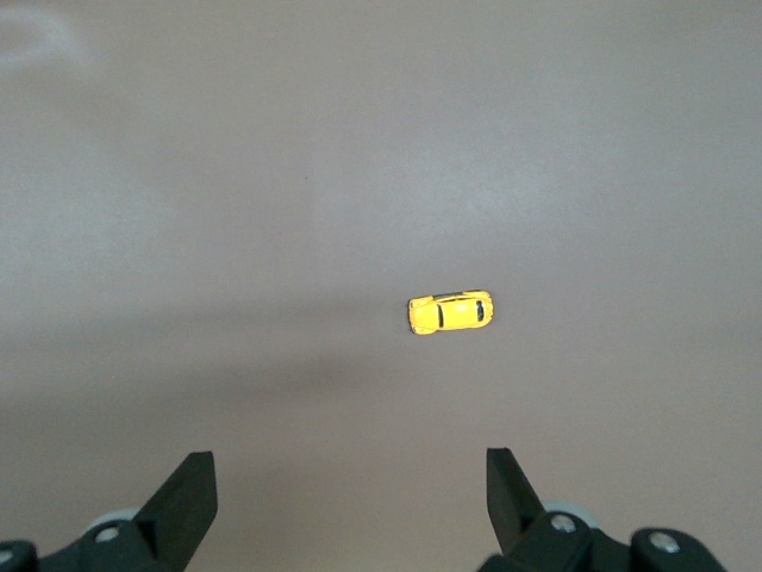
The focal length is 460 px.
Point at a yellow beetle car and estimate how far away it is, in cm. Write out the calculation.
Pixel: (458, 310)
Edge pixels: (410, 317), (492, 307)
Size in the image = √((492 - 410)² + (317 - 307)²) = 83 px
True size ≈ 10.5 cm
Distance = focal length × true size / size in the image = 460 × 10.5 / 83 = 58.2 cm
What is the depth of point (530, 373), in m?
0.614
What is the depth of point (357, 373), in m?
0.621
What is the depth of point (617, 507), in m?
0.628
